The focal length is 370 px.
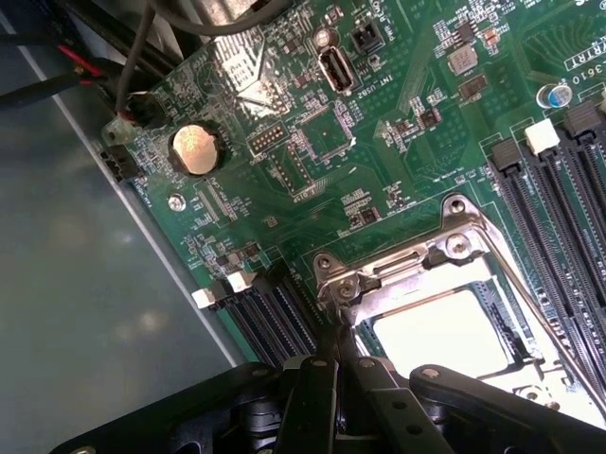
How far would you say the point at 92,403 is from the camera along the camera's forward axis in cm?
11.9

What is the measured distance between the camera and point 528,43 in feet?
0.365

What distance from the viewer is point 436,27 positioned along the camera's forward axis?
0.116 metres

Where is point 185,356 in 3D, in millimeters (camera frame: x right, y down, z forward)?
(-50, 53, 158)

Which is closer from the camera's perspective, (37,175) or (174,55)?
(37,175)

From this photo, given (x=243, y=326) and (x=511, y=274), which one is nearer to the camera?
(x=511, y=274)

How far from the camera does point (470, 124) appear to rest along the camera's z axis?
0.404 ft

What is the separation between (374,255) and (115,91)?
0.449 feet

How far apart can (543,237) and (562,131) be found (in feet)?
0.120

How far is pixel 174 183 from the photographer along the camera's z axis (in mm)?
161

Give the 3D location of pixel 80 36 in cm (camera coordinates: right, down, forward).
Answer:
(-10.0, -8.8, 16.6)

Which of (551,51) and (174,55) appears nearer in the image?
(551,51)

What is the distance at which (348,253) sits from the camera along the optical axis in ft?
0.496

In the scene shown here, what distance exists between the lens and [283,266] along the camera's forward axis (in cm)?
15.8

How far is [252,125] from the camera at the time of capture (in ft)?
0.470

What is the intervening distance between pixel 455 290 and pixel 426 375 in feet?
0.155

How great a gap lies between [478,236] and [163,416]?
112 mm

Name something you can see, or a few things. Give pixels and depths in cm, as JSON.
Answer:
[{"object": "round coin battery", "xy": [197, 148], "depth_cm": 14.7}, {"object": "thin locking lever", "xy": [525, 294], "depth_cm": 11.9}, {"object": "cpu cover", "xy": [417, 274], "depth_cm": 13.9}]
